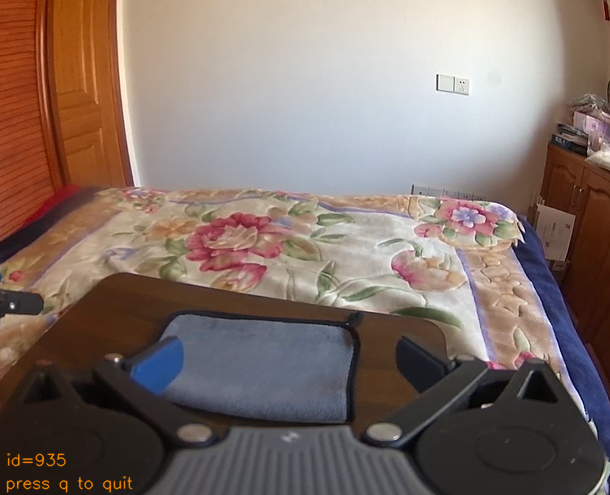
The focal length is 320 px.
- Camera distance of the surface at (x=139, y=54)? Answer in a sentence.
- The depth is 152.1 centimetres.
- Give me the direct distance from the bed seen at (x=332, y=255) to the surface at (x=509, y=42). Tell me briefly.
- 146.8 centimetres
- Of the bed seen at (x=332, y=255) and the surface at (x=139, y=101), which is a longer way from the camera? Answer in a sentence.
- The surface at (x=139, y=101) lies farther out.
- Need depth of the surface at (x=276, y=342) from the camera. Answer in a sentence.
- The surface at (x=276, y=342) sits about 43.5 centimetres away.
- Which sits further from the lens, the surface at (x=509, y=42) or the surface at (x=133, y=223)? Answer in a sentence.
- That's the surface at (x=509, y=42).
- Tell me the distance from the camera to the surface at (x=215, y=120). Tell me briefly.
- Estimated at 164.0 centimetres.
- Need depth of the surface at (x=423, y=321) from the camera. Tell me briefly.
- Roughly 48.0 centimetres.
